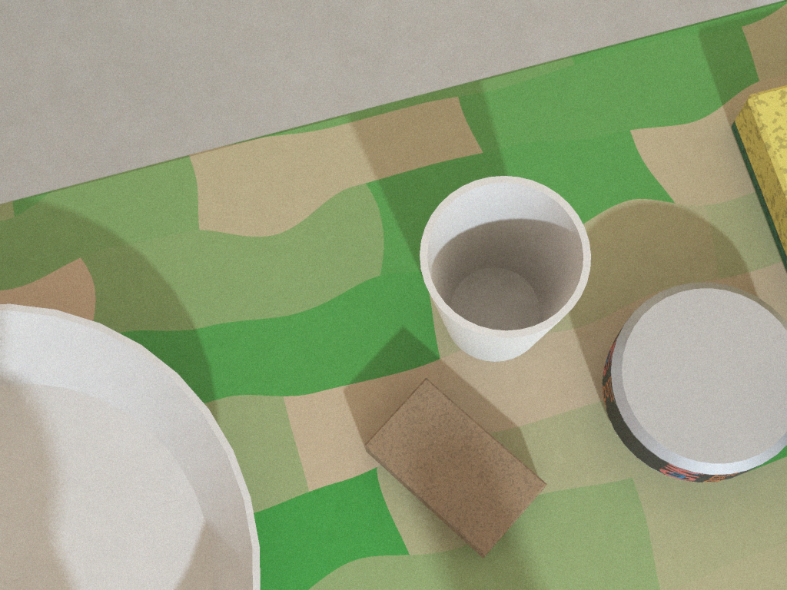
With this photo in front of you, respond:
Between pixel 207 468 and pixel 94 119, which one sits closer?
pixel 207 468

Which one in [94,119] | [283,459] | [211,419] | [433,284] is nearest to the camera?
[433,284]

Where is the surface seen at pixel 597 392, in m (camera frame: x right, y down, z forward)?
(0.094, 0.045, 0.522)

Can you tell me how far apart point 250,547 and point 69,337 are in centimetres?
12.5

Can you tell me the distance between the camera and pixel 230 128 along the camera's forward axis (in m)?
1.386

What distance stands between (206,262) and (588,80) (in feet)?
0.687

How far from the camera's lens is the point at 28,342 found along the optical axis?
0.508 meters

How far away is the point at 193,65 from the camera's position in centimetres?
141.2

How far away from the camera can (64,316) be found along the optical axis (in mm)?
493

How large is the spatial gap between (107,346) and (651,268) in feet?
0.831

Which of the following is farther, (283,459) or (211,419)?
(283,459)

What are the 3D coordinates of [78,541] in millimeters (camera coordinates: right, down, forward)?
(-141, 110, 507)

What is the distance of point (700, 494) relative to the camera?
507 millimetres

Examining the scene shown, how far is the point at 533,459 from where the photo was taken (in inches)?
20.24

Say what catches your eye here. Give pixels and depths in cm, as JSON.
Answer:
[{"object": "box", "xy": [454, 467], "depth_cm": 49.4}, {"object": "can", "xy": [700, 382], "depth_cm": 48.6}]

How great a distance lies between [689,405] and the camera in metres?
0.483

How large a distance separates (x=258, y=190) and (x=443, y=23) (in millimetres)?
917

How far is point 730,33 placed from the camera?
570mm
